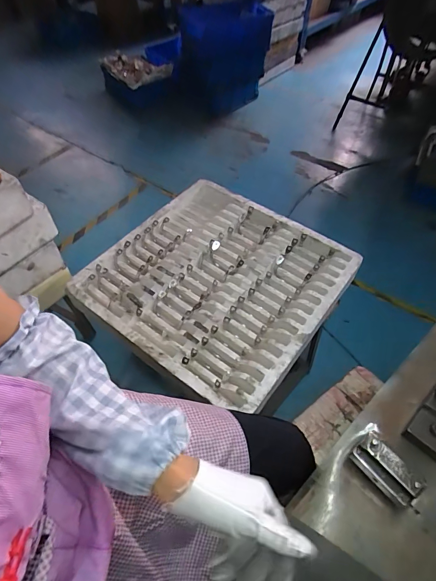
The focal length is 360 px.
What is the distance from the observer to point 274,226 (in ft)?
3.382

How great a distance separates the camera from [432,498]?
16.00 inches

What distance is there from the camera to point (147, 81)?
243.0 cm

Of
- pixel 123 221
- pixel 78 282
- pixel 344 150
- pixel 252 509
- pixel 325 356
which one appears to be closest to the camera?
pixel 252 509

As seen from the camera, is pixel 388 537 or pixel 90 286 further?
pixel 90 286

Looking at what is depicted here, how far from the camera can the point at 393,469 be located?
0.379 metres

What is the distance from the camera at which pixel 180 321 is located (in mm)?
853

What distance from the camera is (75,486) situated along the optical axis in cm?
38.7

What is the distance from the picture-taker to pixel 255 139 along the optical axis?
249.2 centimetres

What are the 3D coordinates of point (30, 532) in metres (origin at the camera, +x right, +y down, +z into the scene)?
(-0.147, 0.189, 0.280)

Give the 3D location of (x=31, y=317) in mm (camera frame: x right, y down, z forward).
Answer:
(-200, 29, 383)

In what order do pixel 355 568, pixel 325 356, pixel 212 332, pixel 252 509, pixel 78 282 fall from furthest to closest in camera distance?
1. pixel 325 356
2. pixel 78 282
3. pixel 212 332
4. pixel 355 568
5. pixel 252 509

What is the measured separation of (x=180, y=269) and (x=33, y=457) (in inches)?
25.75

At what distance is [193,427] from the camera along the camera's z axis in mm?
558

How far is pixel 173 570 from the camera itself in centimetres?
52.2

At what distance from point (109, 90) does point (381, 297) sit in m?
2.248

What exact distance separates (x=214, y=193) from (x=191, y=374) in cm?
61.2

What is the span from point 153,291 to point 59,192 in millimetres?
1554

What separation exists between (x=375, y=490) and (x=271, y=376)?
34.0 cm

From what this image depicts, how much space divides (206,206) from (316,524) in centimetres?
90.7

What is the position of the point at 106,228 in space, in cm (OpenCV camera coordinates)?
(-59.0, -32.6, 188.8)

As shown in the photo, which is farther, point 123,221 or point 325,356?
point 123,221

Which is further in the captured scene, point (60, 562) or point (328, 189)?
point (328, 189)
